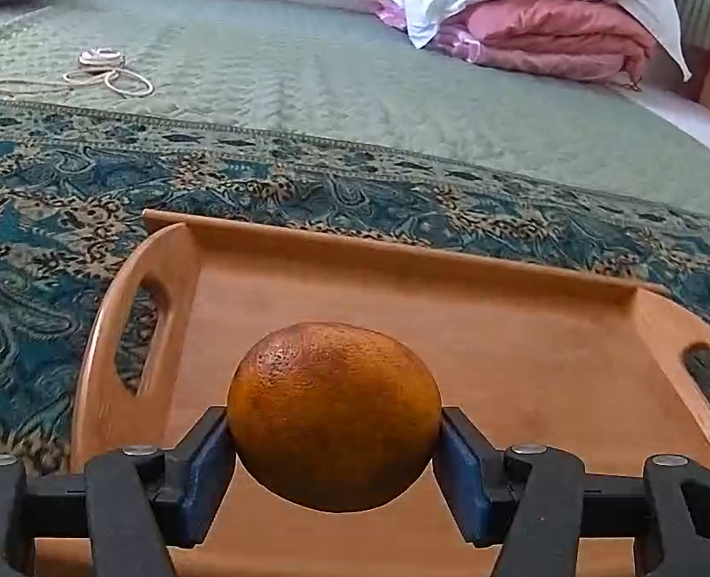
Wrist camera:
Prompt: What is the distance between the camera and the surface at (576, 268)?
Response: It's roughly 19.9 inches from the lens.

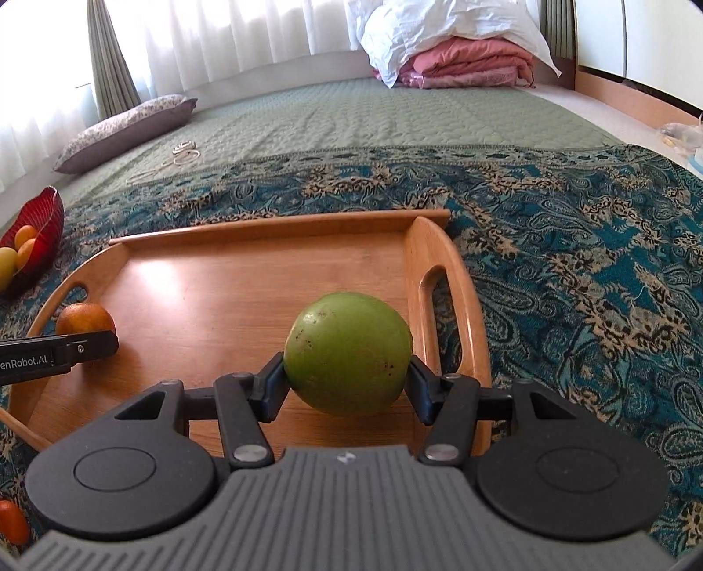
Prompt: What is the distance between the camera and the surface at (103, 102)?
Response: It's roughly 43.6 inches from the lens.

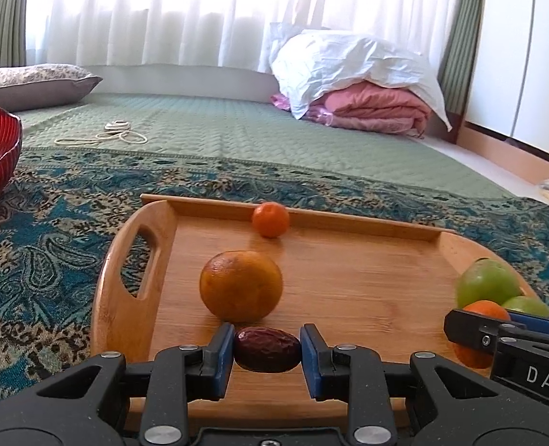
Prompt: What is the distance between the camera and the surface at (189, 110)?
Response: It's roughly 44.7 inches from the lens.

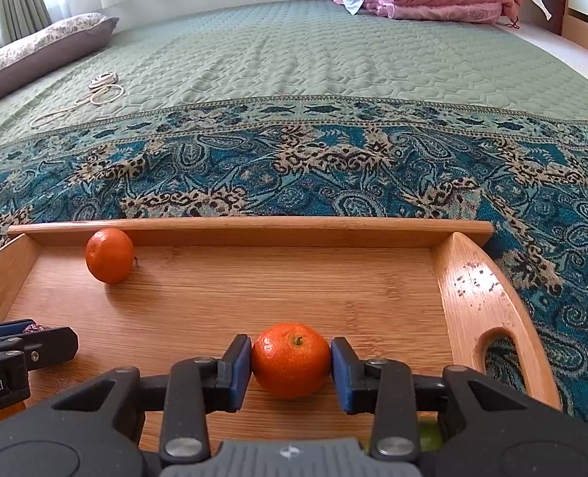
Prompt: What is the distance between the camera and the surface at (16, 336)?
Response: It's roughly 5.1 inches from the lens.

